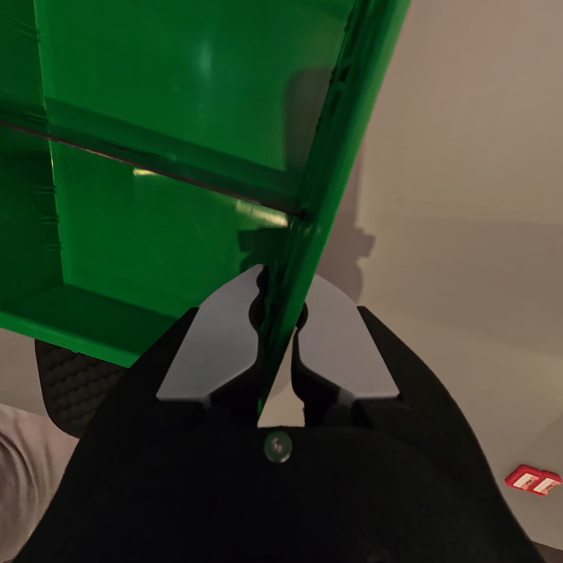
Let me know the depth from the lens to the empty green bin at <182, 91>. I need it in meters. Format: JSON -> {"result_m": 0.139}
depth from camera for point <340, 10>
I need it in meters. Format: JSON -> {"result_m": 0.118}
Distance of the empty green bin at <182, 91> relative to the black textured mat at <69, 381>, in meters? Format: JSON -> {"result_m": 0.287}
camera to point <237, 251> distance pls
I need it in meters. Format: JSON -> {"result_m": 0.174}
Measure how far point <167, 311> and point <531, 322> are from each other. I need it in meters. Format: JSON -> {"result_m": 0.288}
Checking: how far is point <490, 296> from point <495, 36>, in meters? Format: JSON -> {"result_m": 0.154}
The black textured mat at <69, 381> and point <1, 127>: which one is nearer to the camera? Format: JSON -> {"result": "point <1, 127>"}
